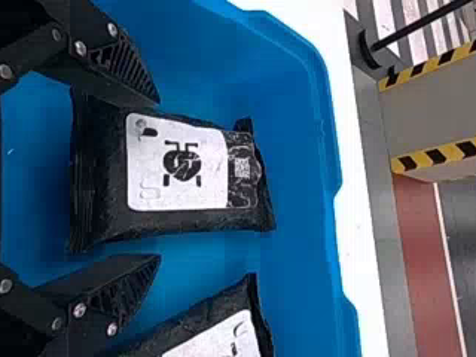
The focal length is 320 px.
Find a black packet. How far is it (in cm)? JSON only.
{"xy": [191, 170], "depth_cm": 20.5}
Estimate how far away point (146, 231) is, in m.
0.180
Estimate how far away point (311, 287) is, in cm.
23.5
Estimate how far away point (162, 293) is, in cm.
21.3
